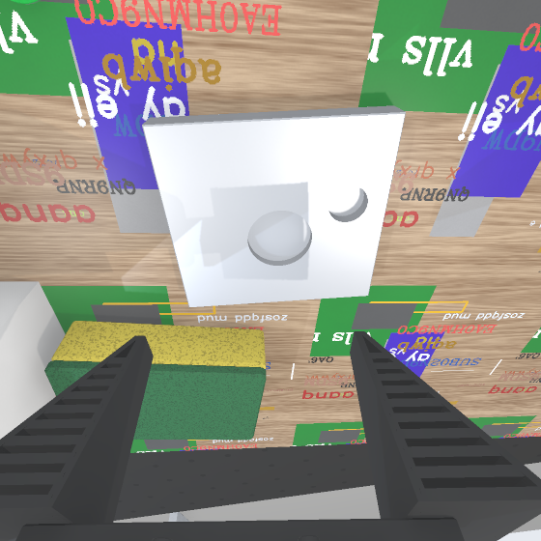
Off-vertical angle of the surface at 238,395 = 90°
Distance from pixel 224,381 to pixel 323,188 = 4 inches
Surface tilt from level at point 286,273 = 0°
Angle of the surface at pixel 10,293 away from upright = 0°
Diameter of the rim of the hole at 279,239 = 1 inch
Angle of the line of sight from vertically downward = 37°
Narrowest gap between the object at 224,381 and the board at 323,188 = 1 inch
